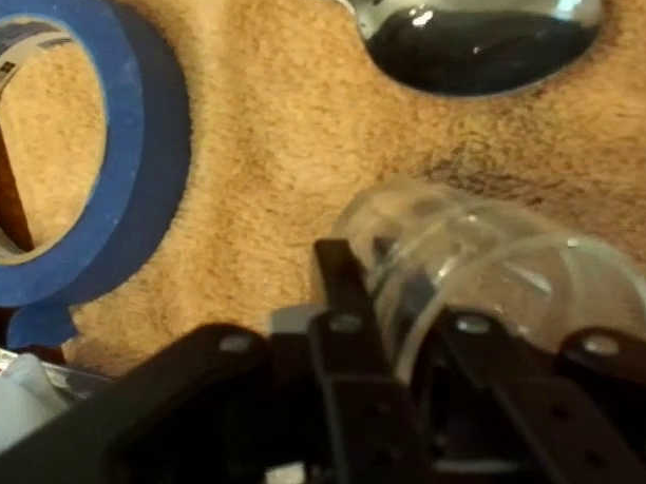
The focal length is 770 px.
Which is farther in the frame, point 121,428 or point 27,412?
point 27,412

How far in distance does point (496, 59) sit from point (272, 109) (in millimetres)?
68

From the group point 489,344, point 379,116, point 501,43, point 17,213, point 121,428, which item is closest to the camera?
point 121,428

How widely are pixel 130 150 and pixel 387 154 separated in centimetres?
7.3

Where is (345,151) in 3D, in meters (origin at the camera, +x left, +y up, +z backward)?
(-0.006, 0.026, -0.221)

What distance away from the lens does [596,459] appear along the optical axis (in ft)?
0.309

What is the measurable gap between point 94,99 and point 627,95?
161mm

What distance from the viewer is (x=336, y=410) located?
0.099 meters

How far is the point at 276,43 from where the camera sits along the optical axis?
0.759 ft

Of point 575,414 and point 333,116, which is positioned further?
point 333,116

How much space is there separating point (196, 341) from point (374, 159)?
0.111 meters

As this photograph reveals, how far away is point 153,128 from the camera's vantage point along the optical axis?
0.221 m

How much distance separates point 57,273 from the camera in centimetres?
22.4

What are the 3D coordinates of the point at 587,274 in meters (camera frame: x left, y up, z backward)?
(-0.053, -0.006, -0.168)

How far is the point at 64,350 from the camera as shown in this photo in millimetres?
252

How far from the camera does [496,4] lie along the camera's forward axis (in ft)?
0.635

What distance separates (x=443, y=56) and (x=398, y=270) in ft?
0.234

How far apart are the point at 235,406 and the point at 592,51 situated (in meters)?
0.136

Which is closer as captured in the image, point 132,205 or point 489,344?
point 489,344

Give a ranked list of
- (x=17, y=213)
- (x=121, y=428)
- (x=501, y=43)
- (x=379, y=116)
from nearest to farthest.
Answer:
(x=121, y=428) → (x=501, y=43) → (x=379, y=116) → (x=17, y=213)

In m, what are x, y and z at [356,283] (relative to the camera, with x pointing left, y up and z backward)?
(-0.006, -0.008, -0.148)

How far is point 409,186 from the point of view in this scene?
0.670ft

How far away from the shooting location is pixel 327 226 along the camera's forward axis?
0.221m
